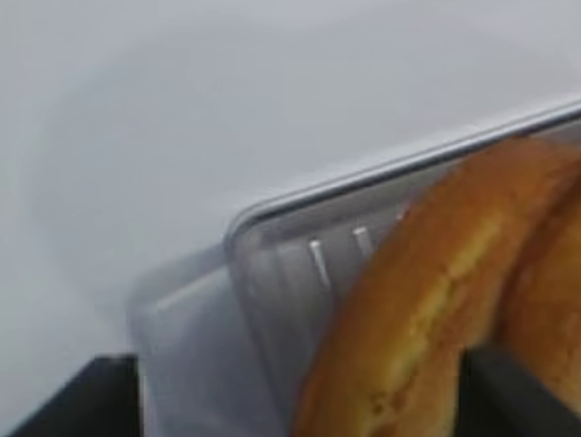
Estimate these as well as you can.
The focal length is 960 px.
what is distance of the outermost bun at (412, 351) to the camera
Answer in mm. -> 174mm.
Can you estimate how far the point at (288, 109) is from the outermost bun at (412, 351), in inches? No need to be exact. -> About 4in apart.
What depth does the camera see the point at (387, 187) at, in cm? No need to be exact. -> I'd estimate 25cm.
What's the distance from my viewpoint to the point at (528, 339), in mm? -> Around 175mm.
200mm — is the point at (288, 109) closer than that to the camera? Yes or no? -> No.
